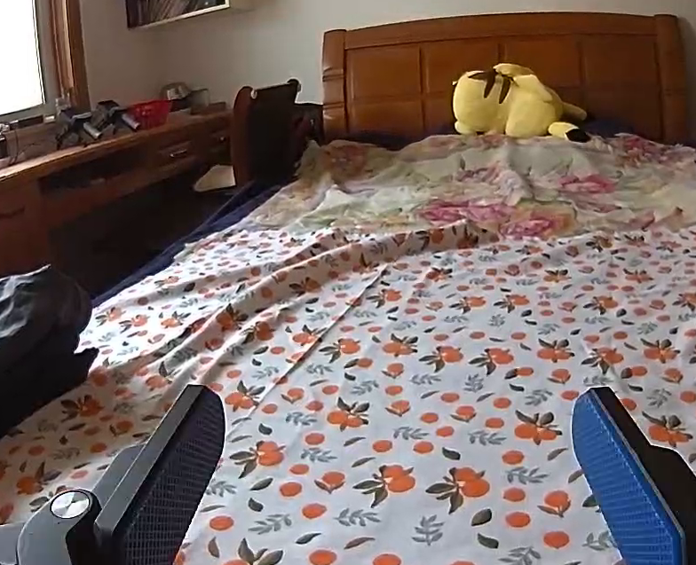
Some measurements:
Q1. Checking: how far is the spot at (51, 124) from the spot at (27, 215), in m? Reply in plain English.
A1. The vector from the spot at (51, 124) to the spot at (27, 215) has a length of 0.627 m.

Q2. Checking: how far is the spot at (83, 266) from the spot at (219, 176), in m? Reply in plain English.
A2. The vector from the spot at (83, 266) to the spot at (219, 176) has a length of 0.622 m.

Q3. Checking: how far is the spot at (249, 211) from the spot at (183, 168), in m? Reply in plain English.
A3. The vector from the spot at (249, 211) to the spot at (183, 168) has a length of 0.651 m.

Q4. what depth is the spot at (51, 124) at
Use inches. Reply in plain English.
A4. The spot at (51, 124) sits 67.5 in from the camera.

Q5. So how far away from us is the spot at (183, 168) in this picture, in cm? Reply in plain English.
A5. Along the camera's viewing axis, the spot at (183, 168) is 194.3 cm out.

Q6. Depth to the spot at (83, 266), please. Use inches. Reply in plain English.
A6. In camera coordinates, the spot at (83, 266) has a depth of 61.7 in.

